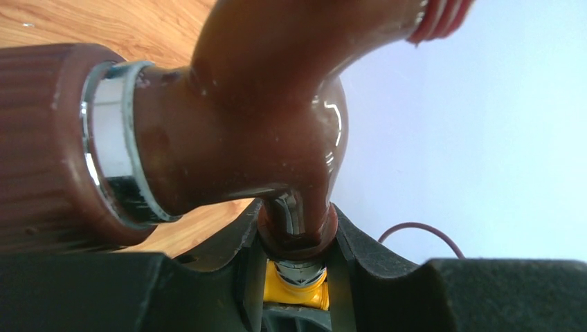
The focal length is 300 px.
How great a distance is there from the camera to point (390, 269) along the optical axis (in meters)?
0.07

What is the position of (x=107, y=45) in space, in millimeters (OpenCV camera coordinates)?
(-231, -149, 356)

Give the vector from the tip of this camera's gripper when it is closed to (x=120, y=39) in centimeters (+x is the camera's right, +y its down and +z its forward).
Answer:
(-22.6, -18.2, 22.5)

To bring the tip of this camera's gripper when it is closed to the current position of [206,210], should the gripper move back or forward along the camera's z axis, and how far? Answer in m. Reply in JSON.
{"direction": "forward", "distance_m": 0.396}

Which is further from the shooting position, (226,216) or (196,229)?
(226,216)

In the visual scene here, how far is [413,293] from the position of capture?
4.4cm

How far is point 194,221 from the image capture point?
1.675ft

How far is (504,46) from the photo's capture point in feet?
2.20

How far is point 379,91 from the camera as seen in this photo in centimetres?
76.2

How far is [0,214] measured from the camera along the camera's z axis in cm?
5.4

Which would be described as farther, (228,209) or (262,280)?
(228,209)

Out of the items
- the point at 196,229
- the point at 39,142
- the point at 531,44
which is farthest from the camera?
the point at 531,44

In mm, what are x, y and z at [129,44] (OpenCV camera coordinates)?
(-222, -164, 388)

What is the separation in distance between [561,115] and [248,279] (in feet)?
2.71

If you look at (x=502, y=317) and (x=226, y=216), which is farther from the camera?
(x=226, y=216)

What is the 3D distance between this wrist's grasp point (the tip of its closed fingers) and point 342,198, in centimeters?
67.1

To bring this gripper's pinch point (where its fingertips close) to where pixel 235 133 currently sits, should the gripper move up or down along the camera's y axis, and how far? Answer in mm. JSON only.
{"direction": "up", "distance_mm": 26}

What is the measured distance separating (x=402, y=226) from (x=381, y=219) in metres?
0.05

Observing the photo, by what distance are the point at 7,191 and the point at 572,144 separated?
0.88m

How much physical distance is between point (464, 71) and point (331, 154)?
77.7 cm

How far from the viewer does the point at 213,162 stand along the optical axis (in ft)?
0.20

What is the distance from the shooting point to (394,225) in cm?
77.0

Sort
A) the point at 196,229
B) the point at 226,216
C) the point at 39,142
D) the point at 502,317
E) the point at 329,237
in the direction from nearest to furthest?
the point at 502,317 < the point at 39,142 < the point at 329,237 < the point at 196,229 < the point at 226,216

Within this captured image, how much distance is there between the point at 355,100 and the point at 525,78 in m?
0.38

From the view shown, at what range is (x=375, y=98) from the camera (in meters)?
0.77

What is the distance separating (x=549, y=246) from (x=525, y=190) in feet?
0.45

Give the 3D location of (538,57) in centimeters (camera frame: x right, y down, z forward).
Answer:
(52.9, -24.7, 65.1)
